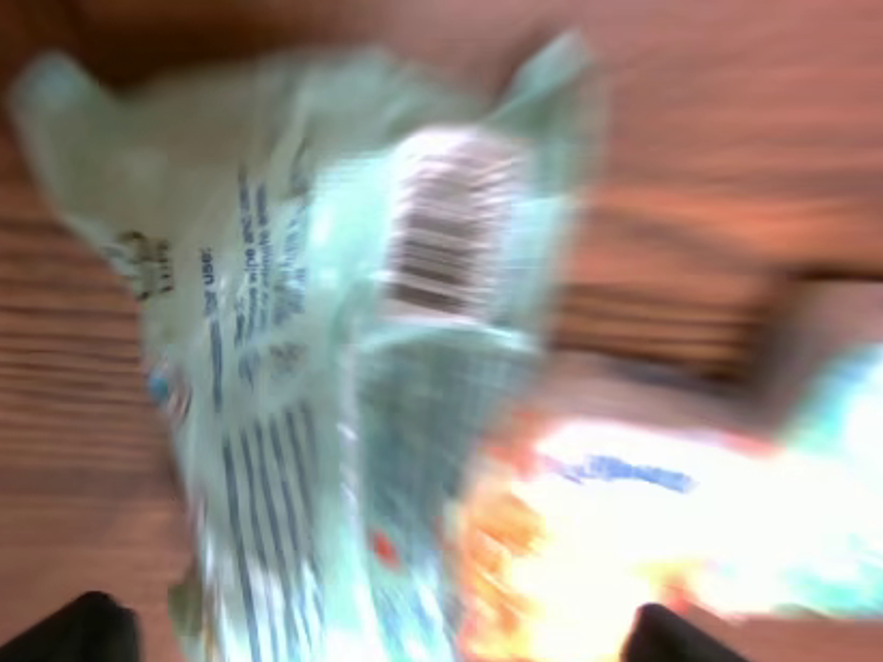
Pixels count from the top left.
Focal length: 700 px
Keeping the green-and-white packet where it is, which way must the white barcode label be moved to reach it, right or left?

left

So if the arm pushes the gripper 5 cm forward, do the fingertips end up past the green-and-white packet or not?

yes

